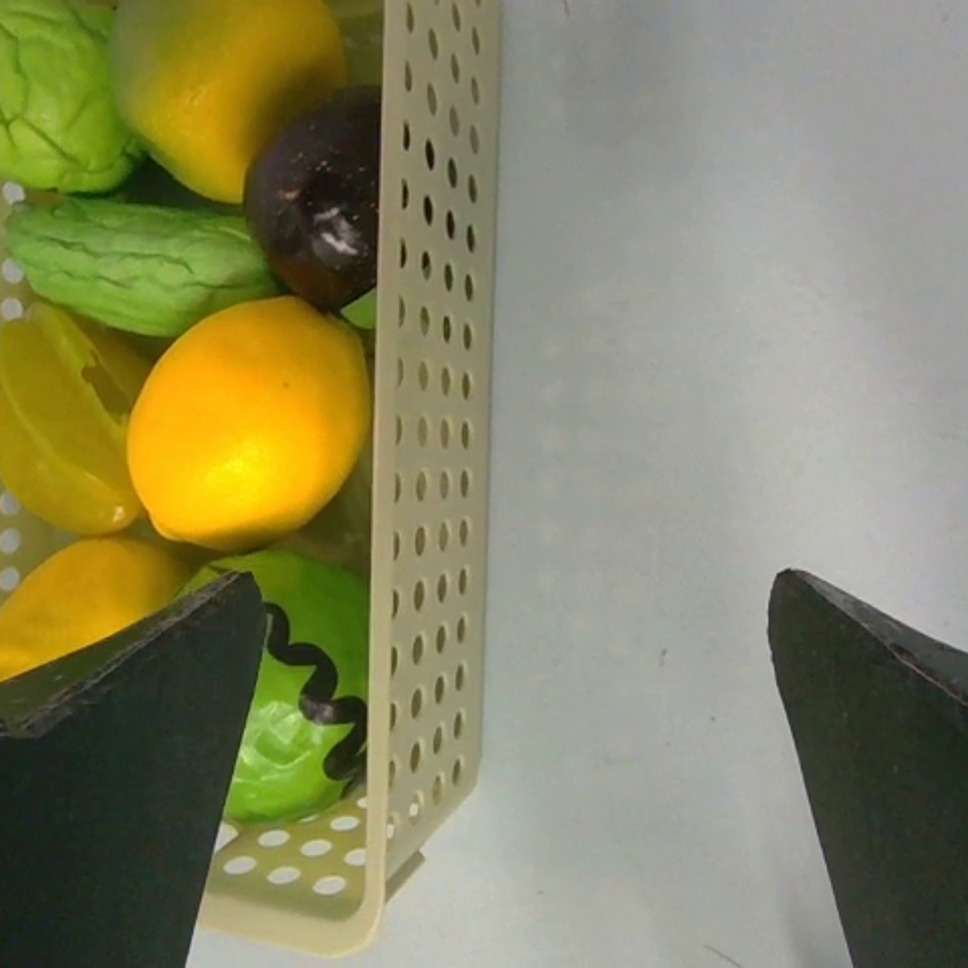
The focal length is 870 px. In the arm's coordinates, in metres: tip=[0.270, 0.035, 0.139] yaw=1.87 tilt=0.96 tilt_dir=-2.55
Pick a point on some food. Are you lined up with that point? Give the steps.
Food: pixel (144, 267)
Spot straight below the gripper: (674, 550)
Error right in the image ≈ -0.162 m
Error up in the image ≈ 0.091 m
Image right, in the arm's axes = (cos(yaw), sin(yaw)) = (cos(1.87), sin(1.87)) = (-0.295, 0.956)
Image up, in the arm's axes = (-sin(yaw), cos(yaw)) = (-0.956, -0.295)
Move = error right × image right + error up × image up = -0.162 × (-0.295, 0.956) + 0.091 × (-0.956, -0.295) = (-0.039, -0.182) m
New position = tip + move = (0.270, 0.035) + (-0.039, -0.182) = (0.231, -0.147) m
Distance to move = √((-0.039)² + (-0.182)²) = 0.186 m
Lined up (within 0.02 m)? 0.186 ≥ 0.02, so no
